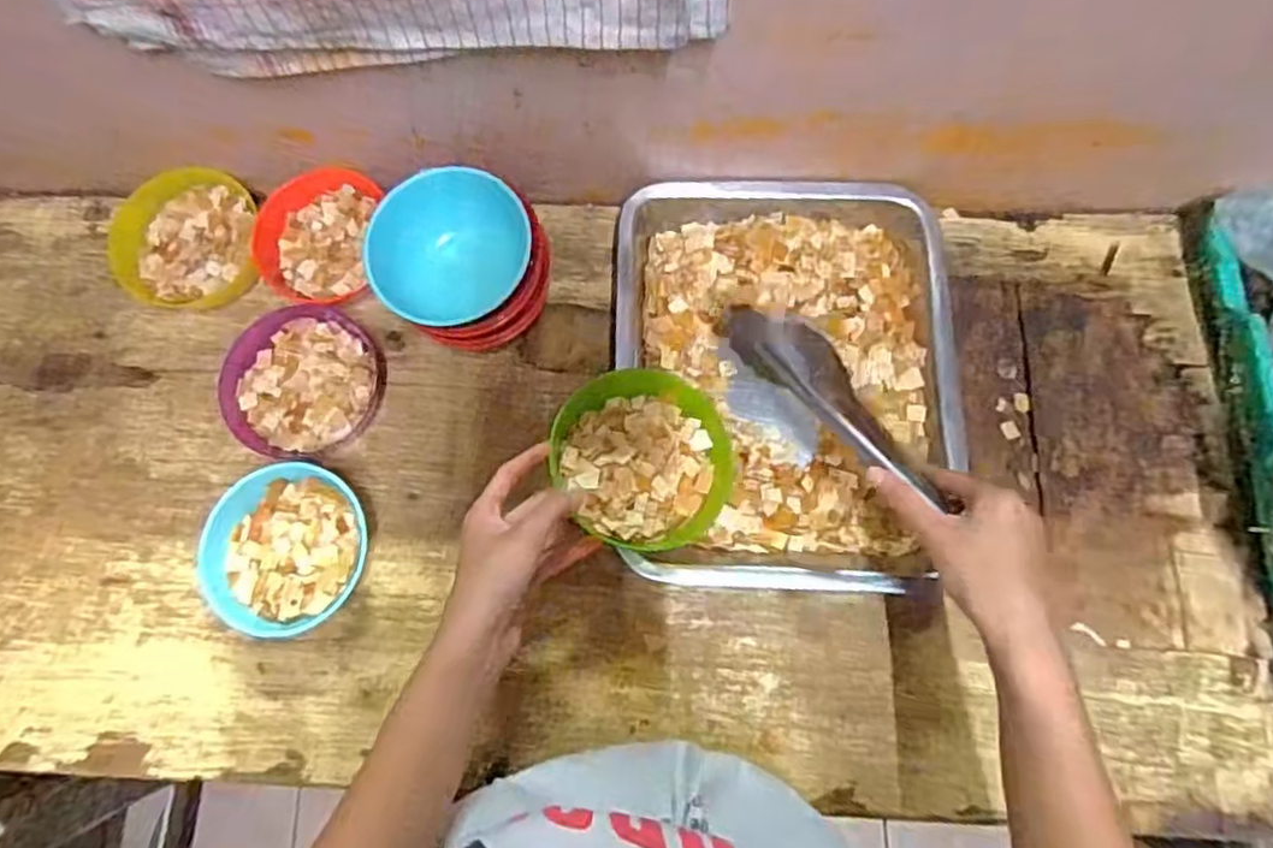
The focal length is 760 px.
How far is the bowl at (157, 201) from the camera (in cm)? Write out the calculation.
Endpoints: (107, 238), (252, 238)
Physical size ≈ 12.0 cm
Size in the image = 252 - 107 = 145 px
Depth = focal length · physical size / size in the image = 760 · 12.0 / 145 = 62.9 cm
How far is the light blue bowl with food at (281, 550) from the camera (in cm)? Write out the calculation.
Endpoints: (285, 461), (285, 640)
Physical size ≈ 12.8 cm
Size in the image = 640 - 461 = 179 px
Depth = focal length · physical size / size in the image = 760 · 12.8 / 179 = 54.3 cm
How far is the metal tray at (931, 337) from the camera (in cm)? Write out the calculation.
Endpoints: (782, 179), (782, 591)
Physical size ≈ 31.0 cm
Size in the image = 591 - 179 = 412 px
Depth = focal length · physical size / size in the image = 760 · 31.0 / 412 = 57.2 cm
